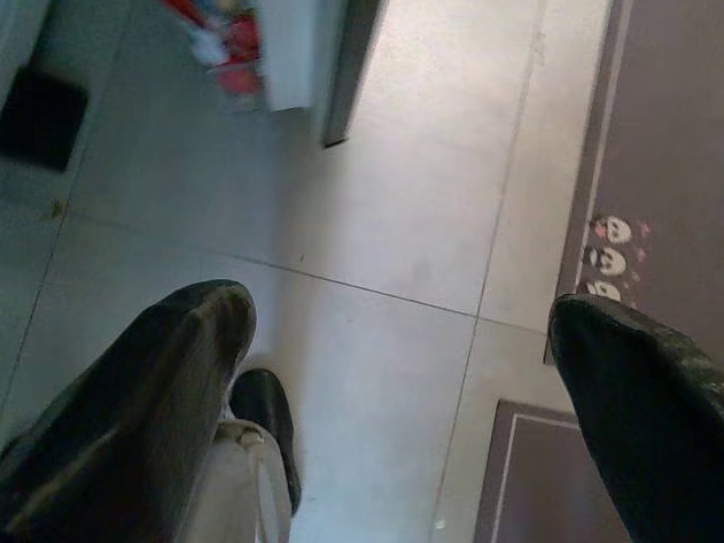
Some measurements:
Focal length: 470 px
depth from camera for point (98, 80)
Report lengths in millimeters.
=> Estimated at 595 mm.
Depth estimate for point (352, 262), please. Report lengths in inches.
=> About 25.3 in.
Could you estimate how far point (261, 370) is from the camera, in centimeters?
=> Somewhere near 62.3 cm.
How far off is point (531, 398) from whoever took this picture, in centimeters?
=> It's about 66.5 cm away.
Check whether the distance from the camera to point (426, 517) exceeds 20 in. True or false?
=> true
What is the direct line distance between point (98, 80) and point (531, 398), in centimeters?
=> It comes to 73.0 cm.
